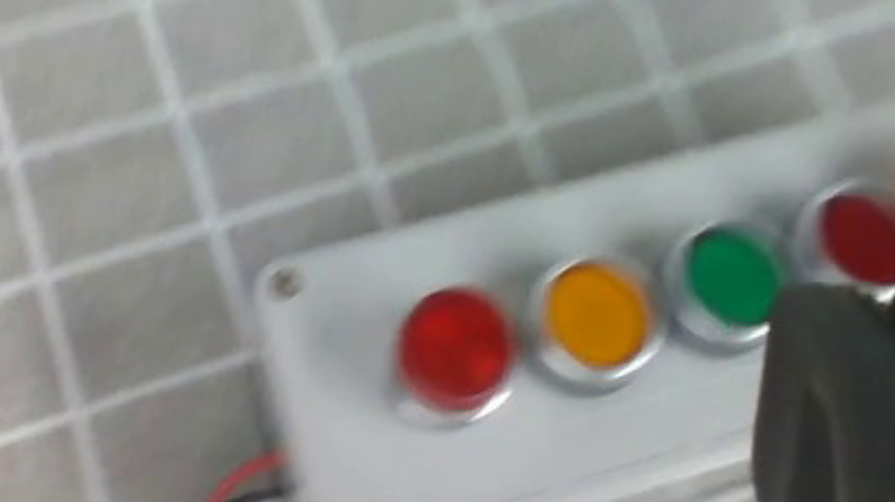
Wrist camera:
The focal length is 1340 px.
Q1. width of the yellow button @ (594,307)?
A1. Maybe 2.5 centimeters.

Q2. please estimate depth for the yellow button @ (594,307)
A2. 33.0 centimeters from the camera.

